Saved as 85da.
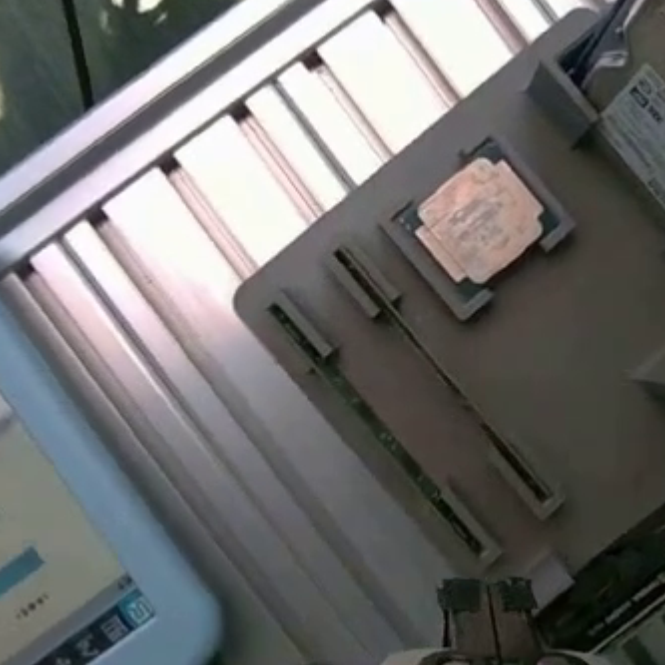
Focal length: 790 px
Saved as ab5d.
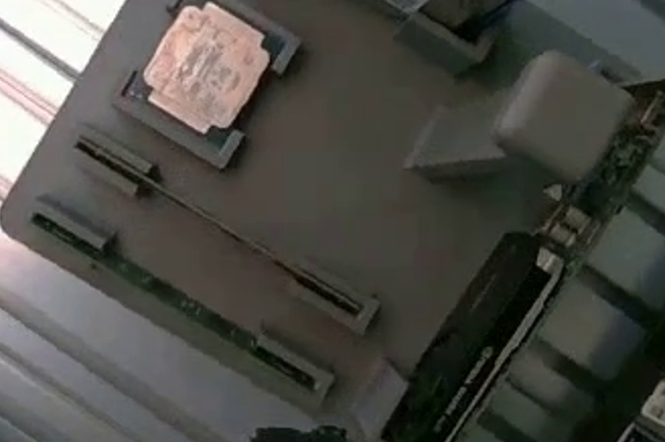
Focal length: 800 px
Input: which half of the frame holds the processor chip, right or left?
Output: left
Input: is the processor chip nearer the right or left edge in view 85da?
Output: right
